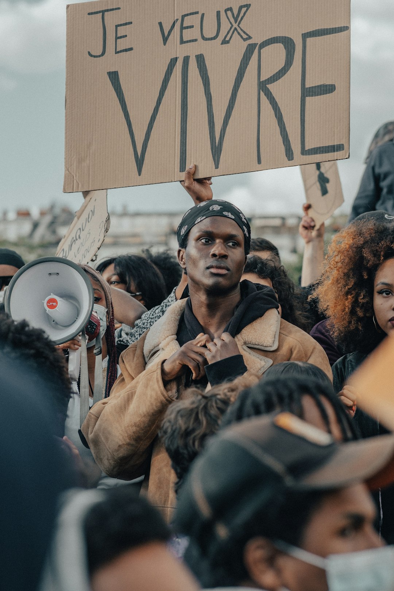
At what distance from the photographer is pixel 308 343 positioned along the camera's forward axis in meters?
2.67

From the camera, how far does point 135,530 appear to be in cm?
99

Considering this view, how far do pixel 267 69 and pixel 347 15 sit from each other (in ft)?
1.31

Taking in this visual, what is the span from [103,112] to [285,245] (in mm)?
29066

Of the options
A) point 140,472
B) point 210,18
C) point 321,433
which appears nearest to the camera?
point 321,433

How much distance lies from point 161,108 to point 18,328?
1561 mm

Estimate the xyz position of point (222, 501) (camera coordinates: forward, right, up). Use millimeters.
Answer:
(1096, 40, -329)

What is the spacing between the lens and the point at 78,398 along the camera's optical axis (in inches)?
122

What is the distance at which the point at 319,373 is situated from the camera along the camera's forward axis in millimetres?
2082

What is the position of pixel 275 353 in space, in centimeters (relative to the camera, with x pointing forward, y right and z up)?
(265, 30, -22)

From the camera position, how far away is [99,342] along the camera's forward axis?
3145 mm

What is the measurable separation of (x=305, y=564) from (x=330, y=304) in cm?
195

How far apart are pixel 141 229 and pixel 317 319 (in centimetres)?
3176

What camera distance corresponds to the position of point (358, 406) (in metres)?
2.49

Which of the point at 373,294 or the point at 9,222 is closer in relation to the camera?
the point at 373,294

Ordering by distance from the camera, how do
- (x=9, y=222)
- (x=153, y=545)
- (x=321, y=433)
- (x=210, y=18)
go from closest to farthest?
(x=153, y=545) < (x=321, y=433) < (x=210, y=18) < (x=9, y=222)

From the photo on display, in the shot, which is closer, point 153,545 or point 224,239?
point 153,545

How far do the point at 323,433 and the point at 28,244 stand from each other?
1538 inches

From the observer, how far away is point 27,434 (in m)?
1.24

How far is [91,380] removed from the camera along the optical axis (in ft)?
10.7

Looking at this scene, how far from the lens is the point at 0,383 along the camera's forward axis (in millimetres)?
1366

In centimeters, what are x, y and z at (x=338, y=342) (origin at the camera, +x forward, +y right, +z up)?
(294, 61, -20)
